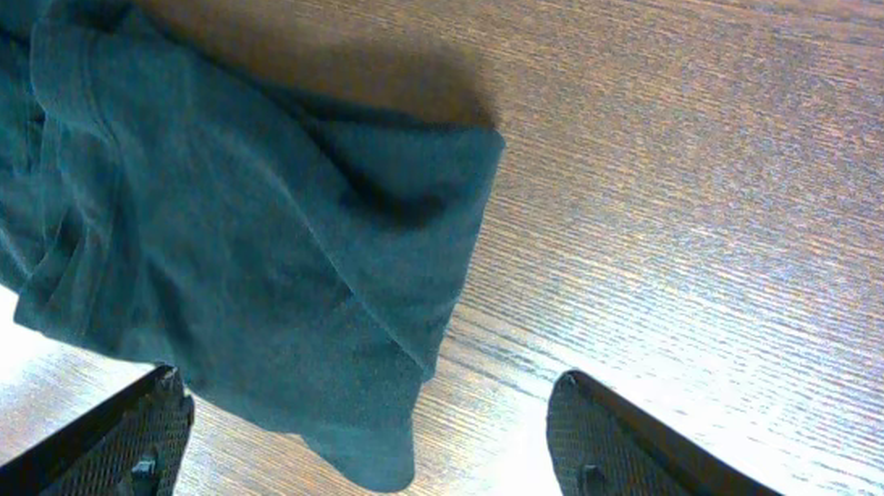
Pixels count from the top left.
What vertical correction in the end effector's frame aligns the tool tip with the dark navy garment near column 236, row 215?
3.2 cm down
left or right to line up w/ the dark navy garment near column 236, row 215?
left
